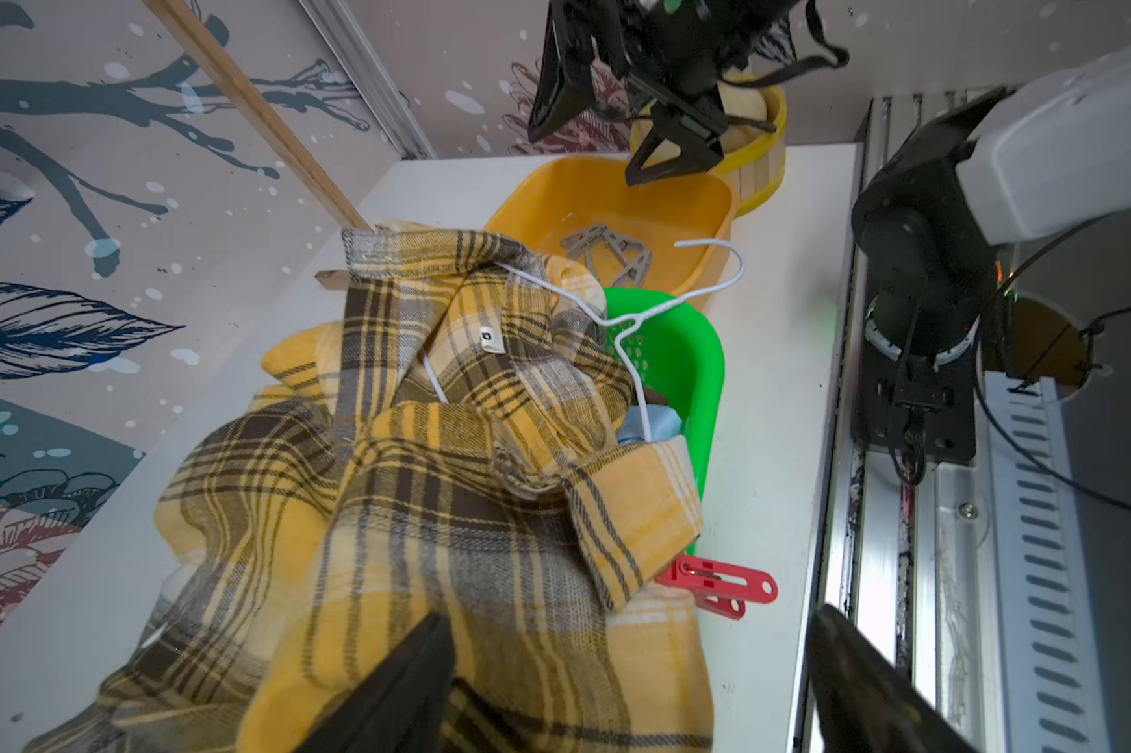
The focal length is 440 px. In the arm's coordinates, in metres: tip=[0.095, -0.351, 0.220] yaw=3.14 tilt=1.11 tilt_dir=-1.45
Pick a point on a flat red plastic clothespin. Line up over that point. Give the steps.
Flat red plastic clothespin: pixel (722, 586)
Spot straight below the gripper: (670, 661)
Gap right in the image ~ 0.020 m
Gap up in the image ~ 0.028 m
Image right, in the arm's axes = (cos(yaw), sin(yaw)) = (cos(3.14), sin(3.14)) = (-1.000, 0.002)
Image up, in the arm's axes = (-sin(yaw), cos(yaw)) = (-0.002, -1.000)
Move = gap right * image right + gap up * image up = 0.020 * (-1.000, 0.002) + 0.028 * (-0.002, -1.000) = (-0.020, -0.028) m
Goal = tip + move = (0.095, -0.351) + (-0.020, -0.028) = (0.075, -0.379) m
Distance to move = sqrt((-0.020)**2 + (-0.028)**2) = 0.034 m
Lined up already (within 0.02 m)? 0.034 >= 0.02, so no
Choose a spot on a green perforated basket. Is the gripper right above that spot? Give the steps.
Green perforated basket: pixel (681, 351)
Spot straight below the gripper: (670, 661)
Gap right in the image ~ 0.012 m
Gap up in the image ~ 0.166 m
Image right, in the arm's axes = (cos(yaw), sin(yaw)) = (cos(3.14), sin(3.14)) = (-1.000, 0.002)
Image up, in the arm's axes = (-sin(yaw), cos(yaw)) = (-0.002, -1.000)
Move = gap right * image right + gap up * image up = 0.012 * (-1.000, 0.002) + 0.166 * (-0.002, -1.000) = (-0.012, -0.166) m
Goal = tip + move = (0.095, -0.351) + (-0.012, -0.166) = (0.083, -0.517) m
Distance to move = sqrt((-0.012)**2 + (-0.166)**2) = 0.166 m
Lined up (within 0.02 m)? 0.166 >= 0.02, so no
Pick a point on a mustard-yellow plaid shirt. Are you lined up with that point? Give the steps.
Mustard-yellow plaid shirt: pixel (439, 471)
Spot straight below the gripper: (670, 661)
Gap right in the image ~ -0.083 m
Gap up in the image ~ 0.060 m
Image right, in the arm's axes = (cos(yaw), sin(yaw)) = (cos(3.14), sin(3.14)) = (-1.000, 0.002)
Image up, in the arm's axes = (-sin(yaw), cos(yaw)) = (-0.002, -1.000)
Move = gap right * image right + gap up * image up = -0.083 * (-1.000, 0.002) + 0.060 * (-0.002, -1.000) = (0.083, -0.060) m
Goal = tip + move = (0.095, -0.351) + (0.083, -0.060) = (0.178, -0.411) m
Distance to move = sqrt(0.083**2 + (-0.060)**2) = 0.102 m
Lined up (within 0.02 m)? 0.102 >= 0.02, so no
